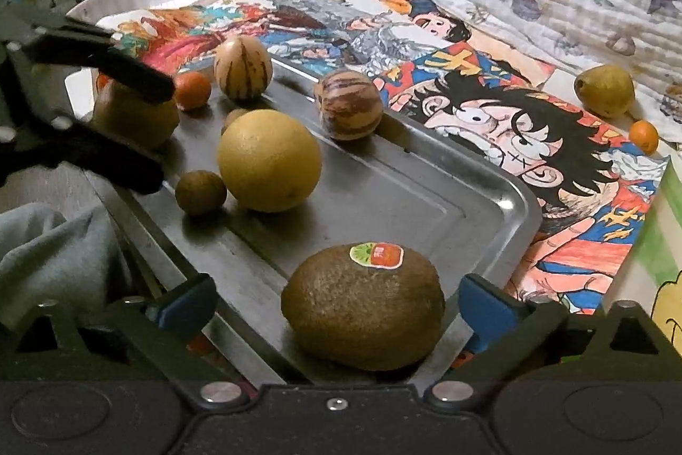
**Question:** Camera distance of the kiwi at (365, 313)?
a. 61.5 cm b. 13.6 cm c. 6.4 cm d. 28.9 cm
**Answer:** b

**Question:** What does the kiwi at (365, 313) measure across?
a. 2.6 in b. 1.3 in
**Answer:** a

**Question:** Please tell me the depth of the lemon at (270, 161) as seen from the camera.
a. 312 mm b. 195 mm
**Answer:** b

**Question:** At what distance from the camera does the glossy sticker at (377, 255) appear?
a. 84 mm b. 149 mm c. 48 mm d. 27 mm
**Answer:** b

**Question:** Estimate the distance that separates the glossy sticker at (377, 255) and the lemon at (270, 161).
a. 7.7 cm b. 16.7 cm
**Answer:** a

